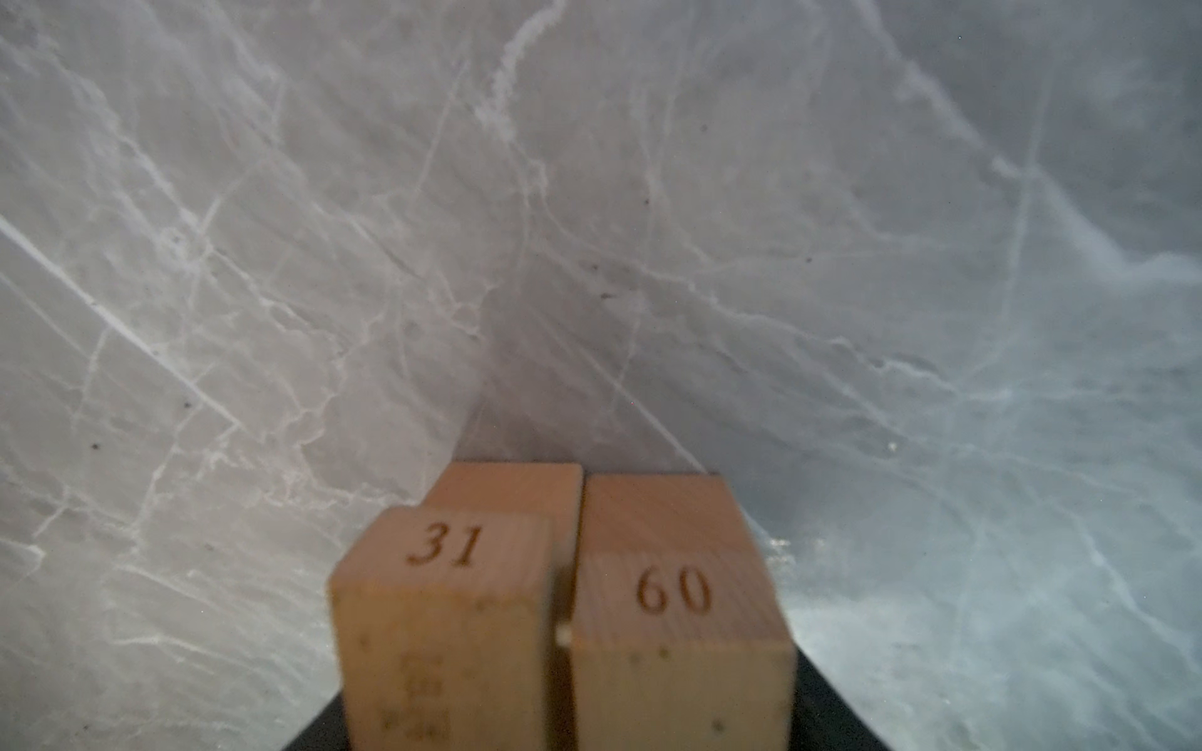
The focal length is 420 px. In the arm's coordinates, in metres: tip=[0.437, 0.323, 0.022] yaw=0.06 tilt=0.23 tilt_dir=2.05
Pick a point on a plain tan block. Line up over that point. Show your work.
Plain tan block: at (440, 585)
Going straight down, the gripper lands at: (584, 589)
Gap right in the image ≈ -0.012 m
Gap up in the image ≈ 0.039 m
Image right, in the arm's axes = (cos(yaw), sin(yaw)) = (cos(0.06), sin(0.06)) = (0.998, 0.060)
Image up, in the arm's axes = (-sin(yaw), cos(yaw)) = (-0.060, 0.998)
Move = gap right × image right + gap up × image up = -0.012 × (0.998, 0.060) + 0.039 × (-0.060, 0.998) = (-0.014, 0.038) m
Goal = tip + move = (0.437, 0.323) + (-0.014, 0.038) = (0.423, 0.361) m
Distance to move = √((-0.014)² + 0.038²) = 0.040 m
Lined up before moving (within 0.02 m)? 0.040 ≥ 0.02, so no
